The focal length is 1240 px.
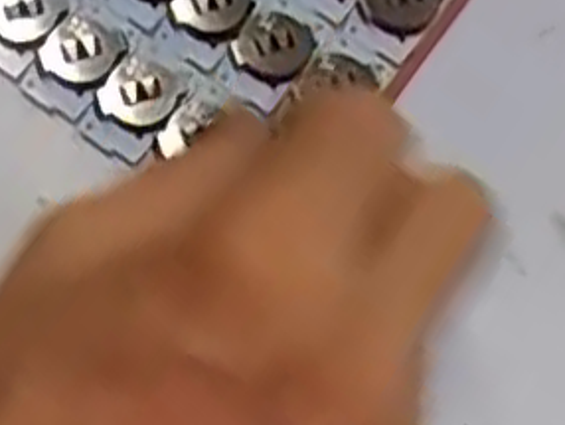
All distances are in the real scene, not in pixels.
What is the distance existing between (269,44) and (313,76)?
13mm

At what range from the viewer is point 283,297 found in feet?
0.645

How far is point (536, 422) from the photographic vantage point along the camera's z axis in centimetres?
28.8

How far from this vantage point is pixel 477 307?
0.297 metres

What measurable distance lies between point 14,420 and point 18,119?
4.21 inches

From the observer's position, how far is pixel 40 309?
0.695ft

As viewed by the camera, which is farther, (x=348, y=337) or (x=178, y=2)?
(x=178, y=2)

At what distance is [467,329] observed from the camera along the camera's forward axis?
0.975 feet

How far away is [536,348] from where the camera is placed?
0.958ft

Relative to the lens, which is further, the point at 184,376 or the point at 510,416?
the point at 510,416

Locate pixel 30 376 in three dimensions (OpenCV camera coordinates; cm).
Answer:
(-4.2, 2.7, 20.6)

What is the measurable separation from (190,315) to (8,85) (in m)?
0.116

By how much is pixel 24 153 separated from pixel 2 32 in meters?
0.031

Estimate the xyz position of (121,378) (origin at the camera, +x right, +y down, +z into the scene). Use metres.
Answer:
(-0.026, 0.027, 0.203)

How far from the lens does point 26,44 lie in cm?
29.4

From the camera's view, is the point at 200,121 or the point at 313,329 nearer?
the point at 313,329

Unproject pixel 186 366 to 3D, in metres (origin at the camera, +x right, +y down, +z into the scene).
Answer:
(-0.015, 0.025, 0.200)

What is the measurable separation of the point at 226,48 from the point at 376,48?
1.46 inches

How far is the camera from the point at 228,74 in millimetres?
301

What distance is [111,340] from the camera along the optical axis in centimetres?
20.4
